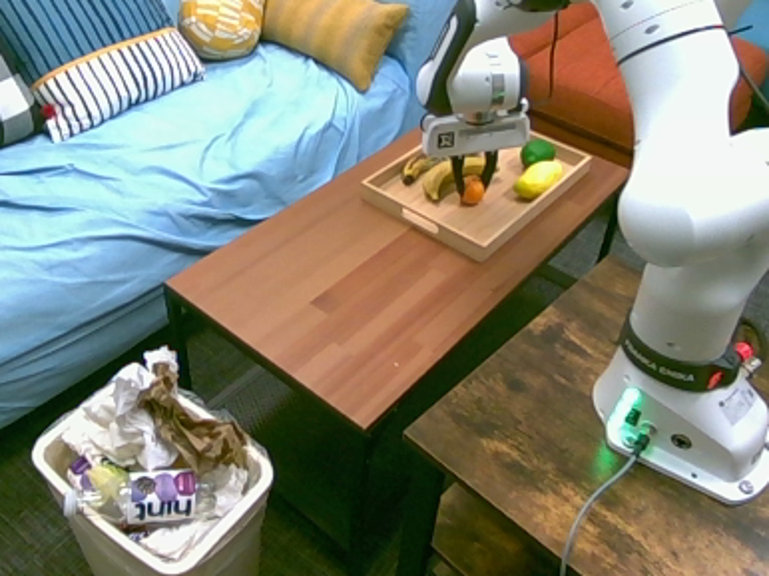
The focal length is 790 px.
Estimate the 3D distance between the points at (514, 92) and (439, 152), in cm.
21.8
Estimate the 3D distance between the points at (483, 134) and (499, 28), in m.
0.352
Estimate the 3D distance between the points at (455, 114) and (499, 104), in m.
0.074
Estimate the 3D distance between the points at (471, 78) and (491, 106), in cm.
6.1
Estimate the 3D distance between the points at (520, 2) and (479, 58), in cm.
21.6
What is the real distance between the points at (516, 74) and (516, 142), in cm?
22.4
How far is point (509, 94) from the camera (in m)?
1.281
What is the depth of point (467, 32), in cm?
115.0
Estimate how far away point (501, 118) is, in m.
1.428
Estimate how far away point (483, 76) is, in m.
1.269
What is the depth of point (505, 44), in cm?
131.0
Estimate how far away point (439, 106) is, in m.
1.275
